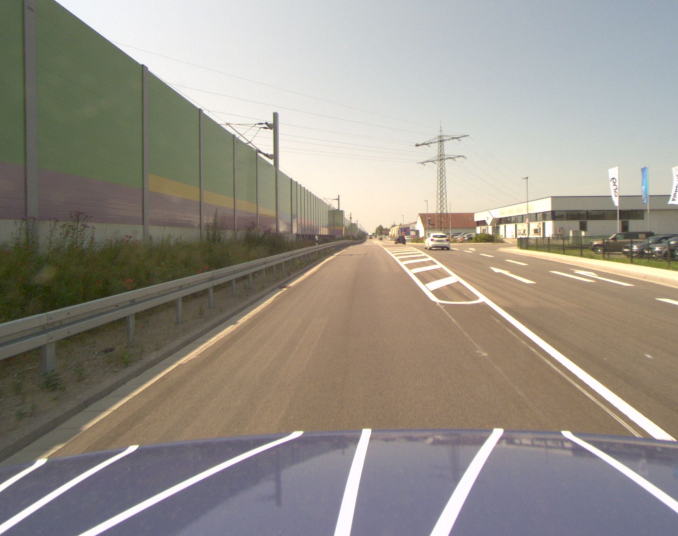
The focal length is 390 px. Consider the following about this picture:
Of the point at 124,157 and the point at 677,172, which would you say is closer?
the point at 124,157

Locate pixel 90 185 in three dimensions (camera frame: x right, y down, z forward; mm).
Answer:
(-5672, -1926, 9332)

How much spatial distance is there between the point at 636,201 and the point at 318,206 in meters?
48.1

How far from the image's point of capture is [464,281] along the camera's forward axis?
1303 centimetres

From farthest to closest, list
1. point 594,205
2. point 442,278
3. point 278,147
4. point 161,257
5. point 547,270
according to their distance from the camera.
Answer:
point 594,205, point 278,147, point 547,270, point 442,278, point 161,257

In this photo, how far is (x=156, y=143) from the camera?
11.9m

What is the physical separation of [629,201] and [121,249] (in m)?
67.2

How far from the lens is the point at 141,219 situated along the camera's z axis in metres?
11.3

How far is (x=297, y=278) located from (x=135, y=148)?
21.0 ft

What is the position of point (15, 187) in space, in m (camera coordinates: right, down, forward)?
(-5.82, -1.48, 7.44)

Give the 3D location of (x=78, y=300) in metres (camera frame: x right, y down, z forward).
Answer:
(-4.24, 0.51, 6.85)

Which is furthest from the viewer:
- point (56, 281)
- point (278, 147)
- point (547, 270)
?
point (278, 147)

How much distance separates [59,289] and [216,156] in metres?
11.0

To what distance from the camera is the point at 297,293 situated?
10.8m

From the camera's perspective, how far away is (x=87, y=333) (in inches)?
187

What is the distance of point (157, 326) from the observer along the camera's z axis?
7536 millimetres

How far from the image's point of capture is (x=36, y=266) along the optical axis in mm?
6454

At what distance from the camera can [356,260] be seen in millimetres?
21783

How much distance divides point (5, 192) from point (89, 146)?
2.43 metres

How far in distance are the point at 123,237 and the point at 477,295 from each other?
945 centimetres

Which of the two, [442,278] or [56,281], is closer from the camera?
[56,281]

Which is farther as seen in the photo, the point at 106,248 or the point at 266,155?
the point at 266,155

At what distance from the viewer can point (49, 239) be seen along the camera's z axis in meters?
7.05
